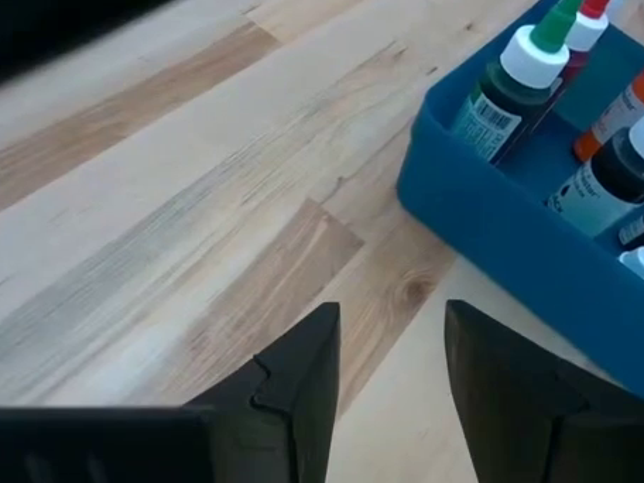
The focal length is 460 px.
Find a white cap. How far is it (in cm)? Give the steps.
Pixel: (535, 65)
Edges: (510, 43), (558, 75)
Span in the image = √((558 - 510)² + (75 - 43)²) = 58 px
Actual span ≈ 2.7 cm
Distance from the camera = focal length × actual span / span in the image = 460 × 2.7 / 58 = 21.4 cm
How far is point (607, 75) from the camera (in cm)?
32.6
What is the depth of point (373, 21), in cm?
35.4
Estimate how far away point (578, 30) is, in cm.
23.5
